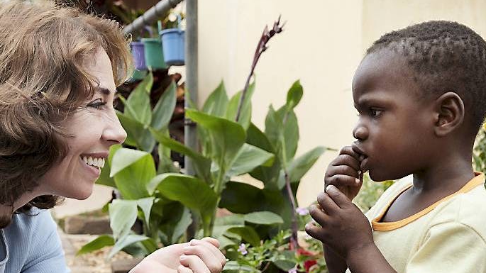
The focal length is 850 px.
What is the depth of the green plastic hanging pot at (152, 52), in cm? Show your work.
Edge pixels: (151, 38), (157, 69)
Physical size ≈ 18.1 cm
Size in the image = √((157 - 151)² + (69 - 38)²) = 32 px
Depth = focal length × physical size / size in the image = 850 × 18.1 / 32 = 480.8 cm
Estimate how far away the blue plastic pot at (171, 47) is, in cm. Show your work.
Edge pixels: (173, 28), (173, 65)
Physical size ≈ 18.9 cm
Size in the image = 65 - 28 = 37 px
Depth = focal length × physical size / size in the image = 850 × 18.9 / 37 = 434.2 cm
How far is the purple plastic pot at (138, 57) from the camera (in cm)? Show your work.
Edge pixels: (136, 41), (142, 70)
Physical size ≈ 17.6 cm
Size in the image = √((142 - 136)² + (70 - 41)²) = 30 px
Depth = focal length × physical size / size in the image = 850 × 17.6 / 30 = 498.7 cm
